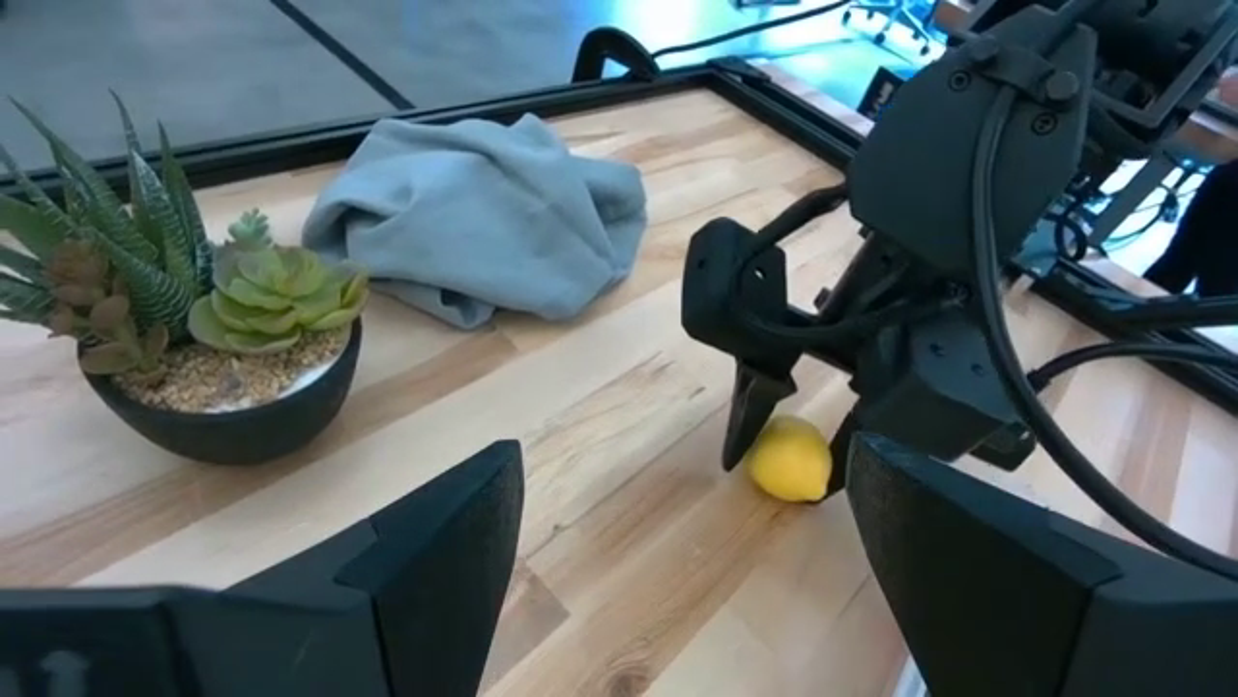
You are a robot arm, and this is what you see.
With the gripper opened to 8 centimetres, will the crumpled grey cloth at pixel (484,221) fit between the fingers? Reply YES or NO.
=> NO
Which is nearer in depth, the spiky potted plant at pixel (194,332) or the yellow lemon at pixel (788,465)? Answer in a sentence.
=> The spiky potted plant sits closer.
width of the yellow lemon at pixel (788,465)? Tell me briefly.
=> Probably around 4 centimetres.
